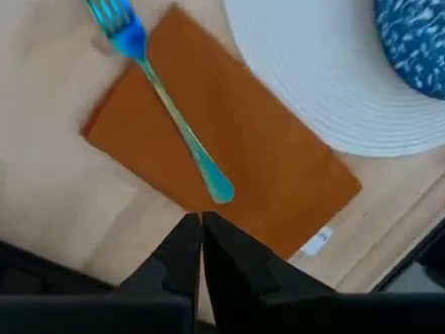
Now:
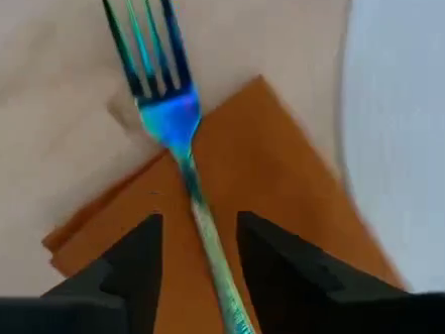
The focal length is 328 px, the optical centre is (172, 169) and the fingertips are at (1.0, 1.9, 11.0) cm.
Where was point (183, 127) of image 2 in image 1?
[138, 45]
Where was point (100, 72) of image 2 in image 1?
[80, 26]
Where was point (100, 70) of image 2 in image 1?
[80, 25]
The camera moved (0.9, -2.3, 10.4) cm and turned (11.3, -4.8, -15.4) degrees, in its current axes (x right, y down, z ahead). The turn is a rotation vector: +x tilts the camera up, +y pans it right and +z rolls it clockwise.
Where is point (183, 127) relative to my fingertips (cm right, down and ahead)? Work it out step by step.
Same point in image 1: (138, 45)
Lens distortion: small
Without the rotation = (138, 45) rotated by (-11.3, 4.8, 15.4) degrees = (190, 113)
Parallax in y = 113 - 127 = -14 px
Pixels from centre = 113 - 169 = -56 px
Depth = (focal length · move down - pixels from centre · move ahead) / parallax = (328 · (-2.3) - (-56) · 10.4) / (-14) = (-754.4 - (-582.4)) / (-14) = -172 / (-14) = 12.3 cm
Right of the camera = (x - centre x) · depth / focal length = (183 - 172) · 12.3 / 328 = 0.4 cm
Down from the camera = (y - centre y) · depth / focal length = (127 - 169) · 12.3 / 328 = -1.6 cm
Offset = (right, down, depth) - fingertips = (0.4, -1.6, 12.3) - (1.0, 1.9, 11.0) = (-0.6, -3.5, 1.3) cm
If I closed now, would that point be between the fingertips? no
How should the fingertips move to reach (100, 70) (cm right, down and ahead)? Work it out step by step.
Same point in image 1: (80, 25)
Lens distortion: small
Without the rotation = (80, 25) rotated by (-11.3, 4.8, 15.4) degrees = (144, 84)
Parallax in x = 144 - 100 = 44 px
Pixels from centre = 144 - 172 = -28 px
Depth = (focal length · move right - pixels from centre · move ahead) / parallax = (328 · 0.9 - (-28) · 10.4) / 44 = (295.2 - (-291.2)) / 44 = 586.4 / 44 = 13.3 cm
Right of the camera = (x - centre x) · depth / focal length = (100 - 172) · 13.3 / 328 = -2.9 cm
Down from the camera = (y - centre y) · depth / focal length = (70 - 169) · 13.3 / 328 = -4.0 cm
Offset = (right, down, depth) - fingertips = (-2.9, -4.0, 13.3) - (1.0, 1.9, 11.0) = (-3.9, -5.9, 2.3) cm
If I closed now, would that point be between the fingertips? no
